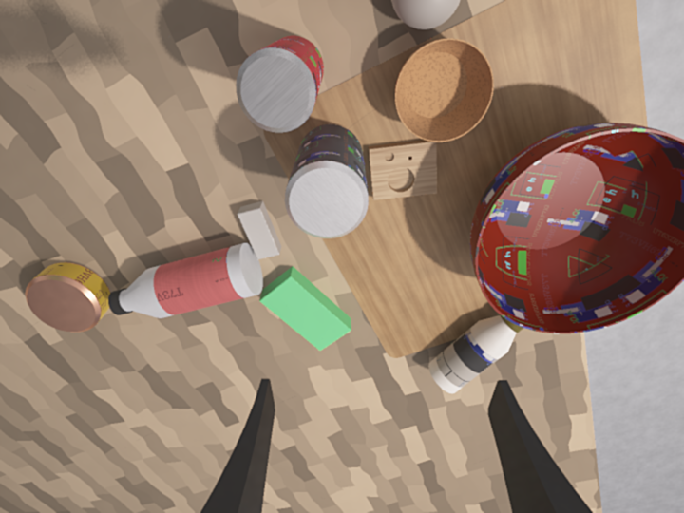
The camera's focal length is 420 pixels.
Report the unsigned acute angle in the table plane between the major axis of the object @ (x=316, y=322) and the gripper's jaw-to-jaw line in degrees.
49 degrees
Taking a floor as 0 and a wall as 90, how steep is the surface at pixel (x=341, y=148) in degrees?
90 degrees
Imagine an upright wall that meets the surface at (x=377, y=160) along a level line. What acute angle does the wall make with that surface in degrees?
90 degrees
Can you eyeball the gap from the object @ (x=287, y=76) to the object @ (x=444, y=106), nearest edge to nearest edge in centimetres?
6.3 centimeters
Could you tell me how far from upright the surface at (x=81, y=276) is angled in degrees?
0 degrees
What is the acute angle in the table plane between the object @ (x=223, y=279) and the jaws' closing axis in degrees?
16 degrees
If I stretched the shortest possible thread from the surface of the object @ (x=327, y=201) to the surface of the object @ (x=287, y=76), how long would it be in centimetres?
2.9 centimeters
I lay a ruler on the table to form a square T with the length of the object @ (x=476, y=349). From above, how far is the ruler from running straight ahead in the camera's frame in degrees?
53 degrees
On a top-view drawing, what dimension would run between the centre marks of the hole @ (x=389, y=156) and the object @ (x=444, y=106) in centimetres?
7.7 centimeters
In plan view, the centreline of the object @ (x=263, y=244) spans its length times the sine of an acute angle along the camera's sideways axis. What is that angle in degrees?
16 degrees
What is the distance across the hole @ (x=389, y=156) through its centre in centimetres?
1.0 centimeters
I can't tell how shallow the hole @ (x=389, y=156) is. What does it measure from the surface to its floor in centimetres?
0.3 centimeters
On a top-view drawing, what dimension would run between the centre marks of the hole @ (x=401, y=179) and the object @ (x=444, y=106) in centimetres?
9.4 centimeters
